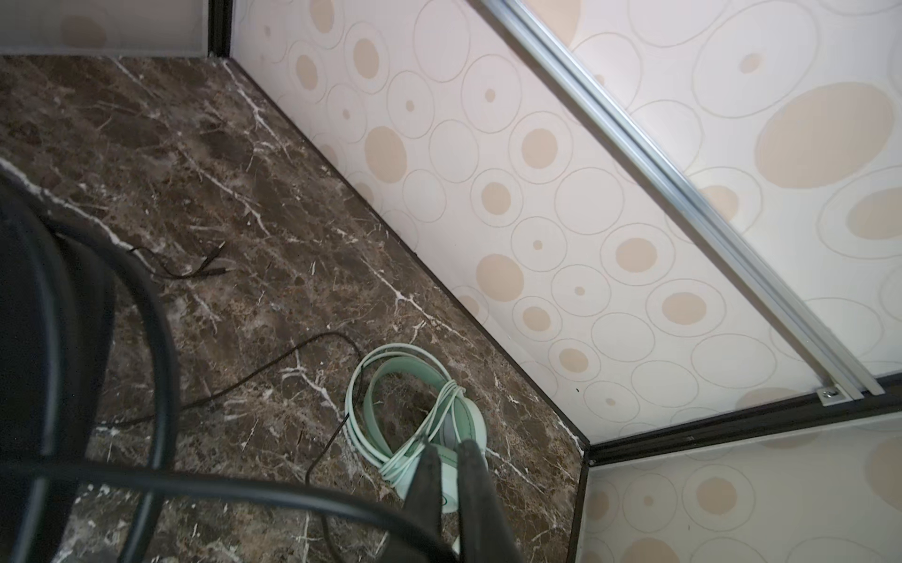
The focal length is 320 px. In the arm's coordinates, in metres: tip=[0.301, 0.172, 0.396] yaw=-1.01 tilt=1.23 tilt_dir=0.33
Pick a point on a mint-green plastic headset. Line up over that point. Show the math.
Mint-green plastic headset: pixel (443, 429)
Going straight down, the gripper lands at: (260, 533)
Error right in the picture: about 0.182 m
Error up in the picture: about 0.106 m
Picture right, in the arm's axes = (cos(yaw), sin(yaw)) = (cos(-1.01), sin(-1.01)) = (0.532, -0.847)
Picture up, in the arm's axes = (-sin(yaw), cos(yaw)) = (0.847, 0.532)
Move = error right * picture right + error up * picture up = 0.182 * (0.532, -0.847) + 0.106 * (0.847, 0.532) = (0.187, -0.098) m
Goal = tip + move = (0.301, 0.172) + (0.187, -0.098) = (0.488, 0.074) m
Distance to move = sqrt(0.187^2 + (-0.098)^2) = 0.211 m
Already lined up (within 0.02 m)? 0.211 >= 0.02, so no
